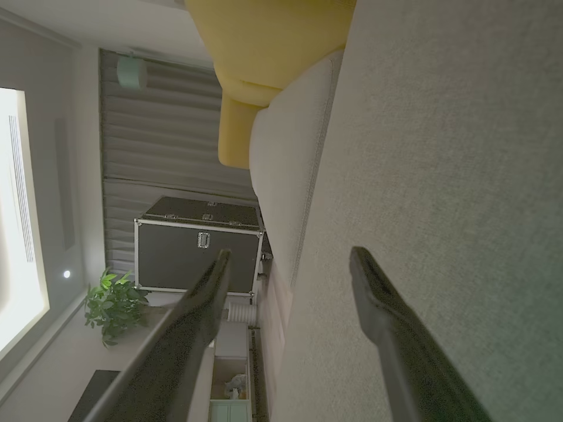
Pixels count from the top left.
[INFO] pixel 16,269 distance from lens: 2.61 metres.
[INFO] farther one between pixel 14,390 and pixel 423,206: Pixel 14,390.
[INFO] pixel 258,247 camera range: 2.82 metres.
